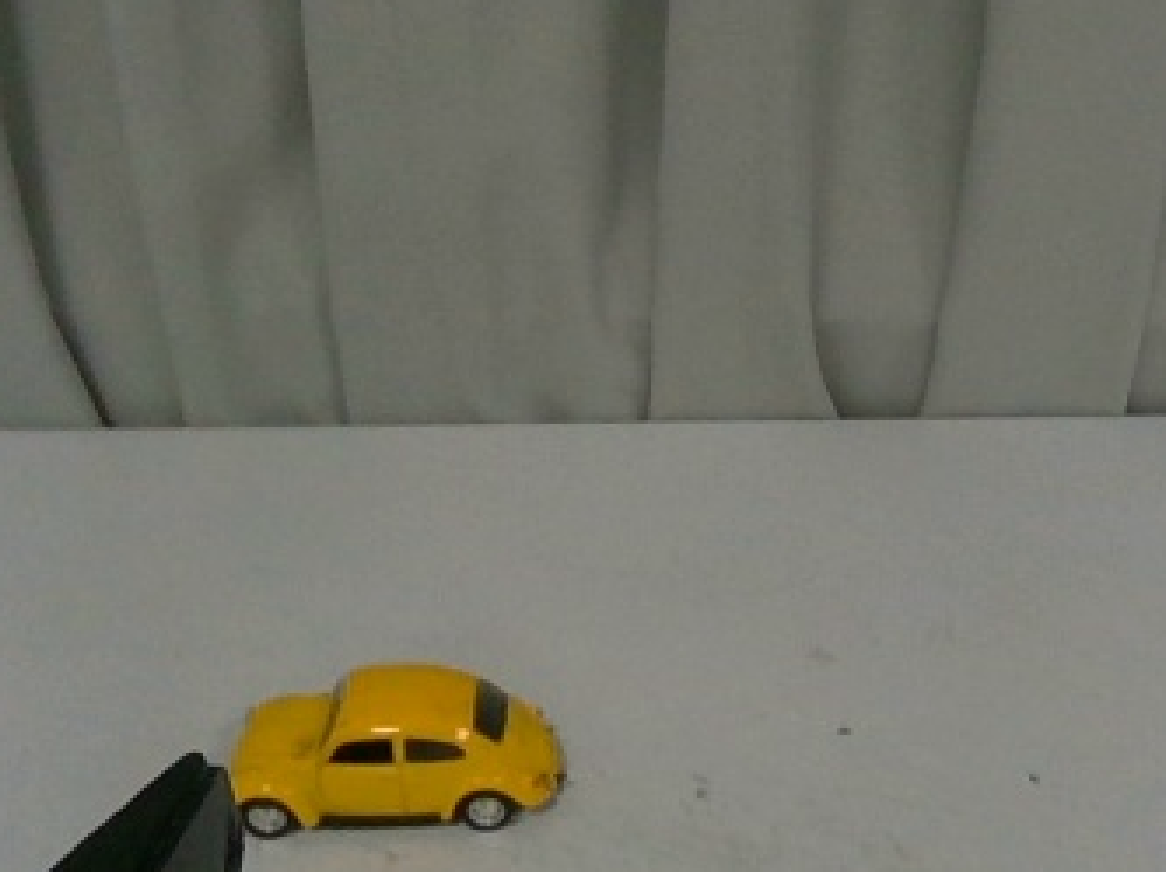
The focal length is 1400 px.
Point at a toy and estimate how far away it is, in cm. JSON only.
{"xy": [407, 740], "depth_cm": 39.2}
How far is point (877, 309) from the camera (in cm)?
58.4
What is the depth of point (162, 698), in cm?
50.5
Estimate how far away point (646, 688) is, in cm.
50.6
